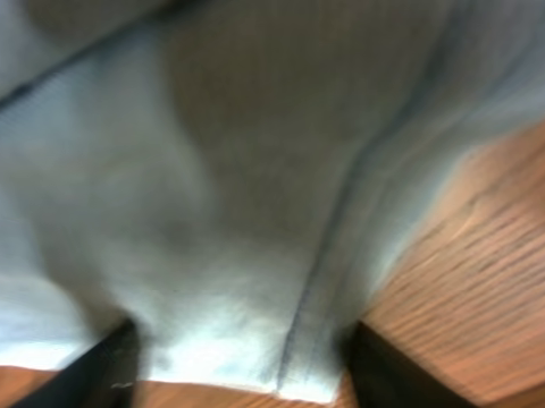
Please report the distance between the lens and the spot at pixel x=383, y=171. 69 mm
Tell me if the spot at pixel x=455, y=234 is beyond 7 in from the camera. no
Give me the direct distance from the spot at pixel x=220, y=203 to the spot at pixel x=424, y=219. 41 mm
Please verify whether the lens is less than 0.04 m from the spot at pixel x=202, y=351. no
